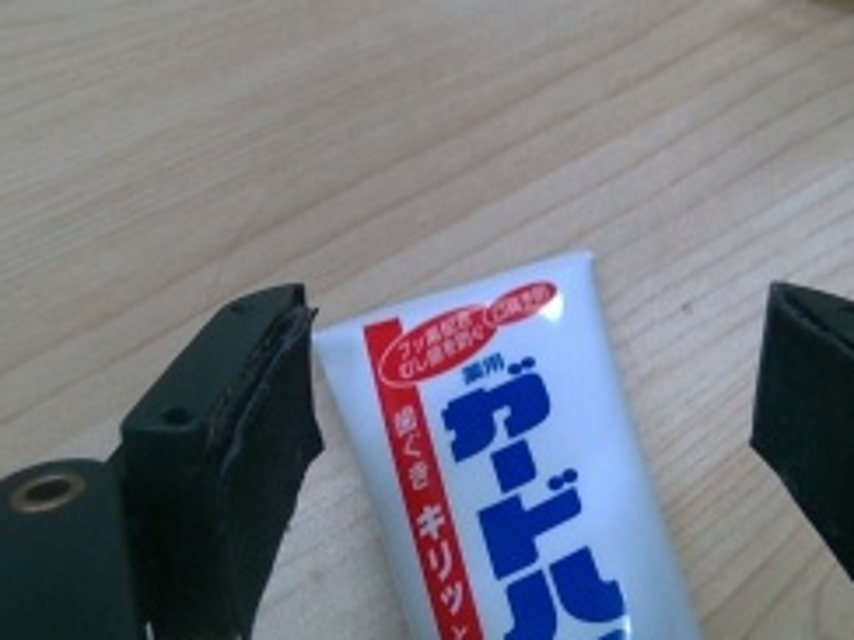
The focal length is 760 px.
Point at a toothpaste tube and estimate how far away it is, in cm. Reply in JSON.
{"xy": [474, 379], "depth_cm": 14.3}
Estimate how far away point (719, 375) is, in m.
0.16
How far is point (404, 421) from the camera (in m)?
0.14
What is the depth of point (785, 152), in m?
0.18
